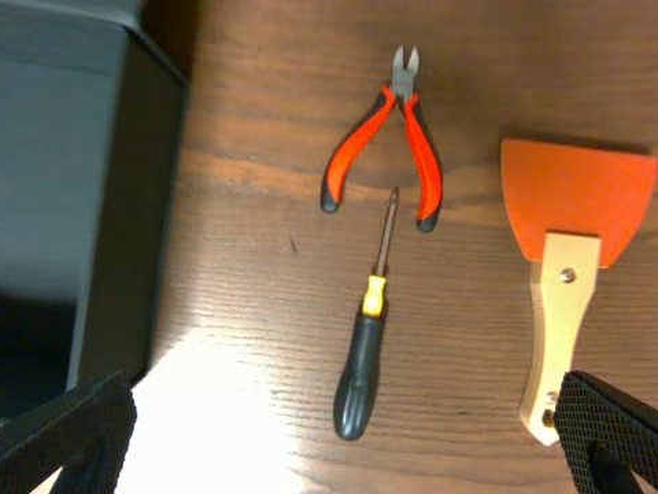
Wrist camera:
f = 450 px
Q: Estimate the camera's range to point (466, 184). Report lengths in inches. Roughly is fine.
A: Looks like 11 inches.
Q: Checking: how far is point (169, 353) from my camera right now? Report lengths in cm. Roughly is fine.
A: Its depth is about 28 centimetres.
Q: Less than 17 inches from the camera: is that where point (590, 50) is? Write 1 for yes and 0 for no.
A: 1
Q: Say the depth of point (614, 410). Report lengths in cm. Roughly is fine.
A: Roughly 7 centimetres.
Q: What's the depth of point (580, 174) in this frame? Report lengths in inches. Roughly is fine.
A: 10 inches from the camera.
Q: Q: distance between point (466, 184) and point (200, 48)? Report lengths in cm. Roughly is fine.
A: Around 18 centimetres.
